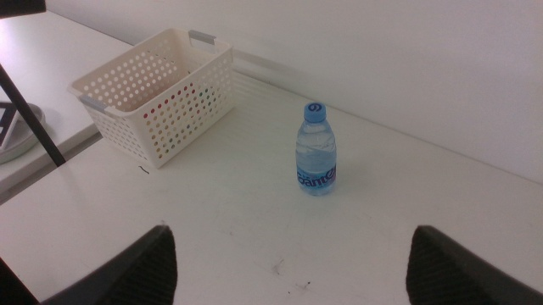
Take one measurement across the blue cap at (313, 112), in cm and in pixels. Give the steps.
Physical size ≈ 2.9 cm
Opposite edges: (304, 112), (325, 112)
Size in the image = 325 − 304 = 21 px
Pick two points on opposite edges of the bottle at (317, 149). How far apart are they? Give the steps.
Physical size ≈ 5.8 cm
Opposite edges: (296, 149), (335, 149)
Size in the image = 335 − 296 = 39 px
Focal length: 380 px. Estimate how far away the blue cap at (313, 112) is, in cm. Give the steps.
Distance from the camera = focal length × physical size ÷ size in the image = 380 × 2.9 ÷ 21 = 52.5 cm
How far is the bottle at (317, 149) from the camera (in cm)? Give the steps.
Distance from the camera = focal length × physical size ÷ size in the image = 380 × 5.8 ÷ 39 = 56.5 cm
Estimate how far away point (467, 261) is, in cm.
9.2
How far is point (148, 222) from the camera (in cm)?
61.8
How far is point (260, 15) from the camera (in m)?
0.795
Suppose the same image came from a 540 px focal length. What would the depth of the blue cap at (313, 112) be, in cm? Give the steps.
Distance from the camera = focal length × physical size ÷ size in the image = 540 × 2.9 ÷ 21 = 74.6 cm
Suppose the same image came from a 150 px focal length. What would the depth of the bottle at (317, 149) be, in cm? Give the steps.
Distance from the camera = focal length × physical size ÷ size in the image = 150 × 5.8 ÷ 39 = 22.3 cm
